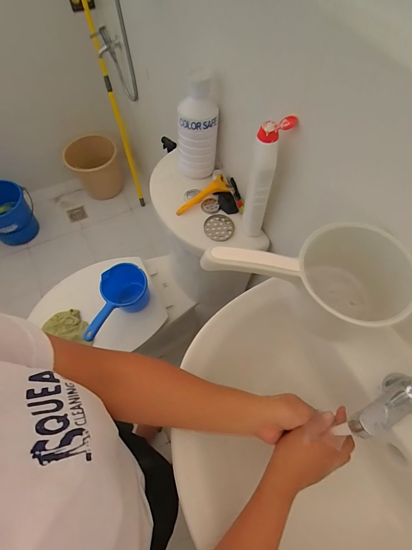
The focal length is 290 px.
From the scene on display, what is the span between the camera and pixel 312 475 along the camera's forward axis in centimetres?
35.1

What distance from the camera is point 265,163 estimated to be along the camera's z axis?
0.497 m

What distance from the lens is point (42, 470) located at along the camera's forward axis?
185mm

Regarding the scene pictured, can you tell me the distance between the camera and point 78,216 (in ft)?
5.421

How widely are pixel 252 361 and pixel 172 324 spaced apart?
1.757 ft

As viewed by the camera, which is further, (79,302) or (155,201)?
(79,302)

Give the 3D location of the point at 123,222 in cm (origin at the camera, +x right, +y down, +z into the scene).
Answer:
(-49.4, -31.5, 170.2)

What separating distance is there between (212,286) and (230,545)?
0.734 meters

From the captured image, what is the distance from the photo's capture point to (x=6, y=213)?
142.9cm

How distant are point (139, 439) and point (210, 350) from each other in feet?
0.546

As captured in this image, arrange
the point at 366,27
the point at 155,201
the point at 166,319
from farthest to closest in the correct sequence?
the point at 166,319, the point at 155,201, the point at 366,27

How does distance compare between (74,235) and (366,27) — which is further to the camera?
(74,235)

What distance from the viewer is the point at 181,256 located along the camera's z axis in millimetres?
1050

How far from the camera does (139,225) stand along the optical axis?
1.712 m

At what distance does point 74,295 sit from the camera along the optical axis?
106.9 centimetres

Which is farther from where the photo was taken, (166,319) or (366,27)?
(166,319)

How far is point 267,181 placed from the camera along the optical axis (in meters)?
0.526

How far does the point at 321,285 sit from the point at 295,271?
0.136m

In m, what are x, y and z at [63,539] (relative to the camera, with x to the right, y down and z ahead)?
(-0.090, 0.167, 0.181)

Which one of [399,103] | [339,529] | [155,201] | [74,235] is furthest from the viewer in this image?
[74,235]

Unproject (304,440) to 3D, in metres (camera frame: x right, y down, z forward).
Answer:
(0.126, 0.212, 0.366)

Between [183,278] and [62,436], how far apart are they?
83.7 cm

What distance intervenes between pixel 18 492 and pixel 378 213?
69.6 centimetres
